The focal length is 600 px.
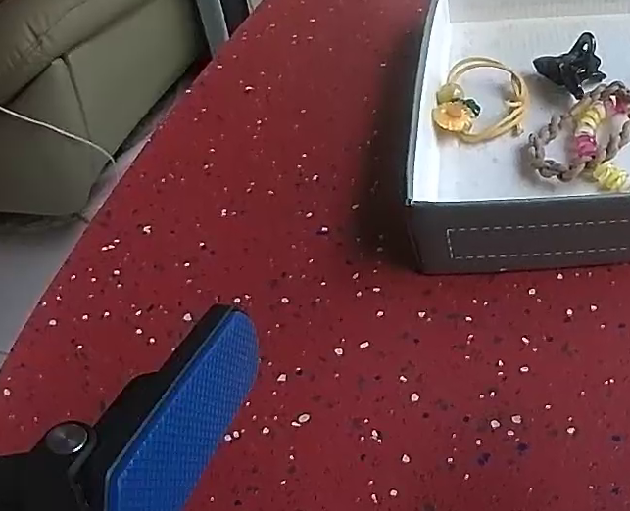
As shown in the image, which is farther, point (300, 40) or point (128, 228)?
point (300, 40)

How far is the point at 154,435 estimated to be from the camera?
0.083 metres

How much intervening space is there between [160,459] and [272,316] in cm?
15.1

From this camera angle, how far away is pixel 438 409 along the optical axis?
0.187 meters

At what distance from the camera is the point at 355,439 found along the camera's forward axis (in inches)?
7.44

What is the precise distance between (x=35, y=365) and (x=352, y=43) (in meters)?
0.270

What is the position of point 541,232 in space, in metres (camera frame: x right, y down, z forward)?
(0.076, -0.007, 0.195)

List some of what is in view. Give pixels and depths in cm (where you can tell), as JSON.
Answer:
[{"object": "yellow flower hair tie", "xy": [480, 100]}, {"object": "red speckled table", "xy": [500, 447], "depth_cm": 17.2}, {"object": "cream sofa", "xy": [29, 56], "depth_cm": 83.4}, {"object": "braided cord bracelet", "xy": [578, 134]}]

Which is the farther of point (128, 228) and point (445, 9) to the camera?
point (445, 9)

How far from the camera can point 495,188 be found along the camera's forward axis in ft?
0.798

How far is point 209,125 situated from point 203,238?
93 millimetres

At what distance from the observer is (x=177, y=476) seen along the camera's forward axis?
3.43 inches

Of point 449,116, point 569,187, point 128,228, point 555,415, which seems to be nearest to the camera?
point 555,415

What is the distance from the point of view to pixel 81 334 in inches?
10.05

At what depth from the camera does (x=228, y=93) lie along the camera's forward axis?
0.364 m

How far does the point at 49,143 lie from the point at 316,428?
918 mm

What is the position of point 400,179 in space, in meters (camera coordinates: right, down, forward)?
(0.038, -0.034, 0.269)

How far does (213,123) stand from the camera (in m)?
0.343
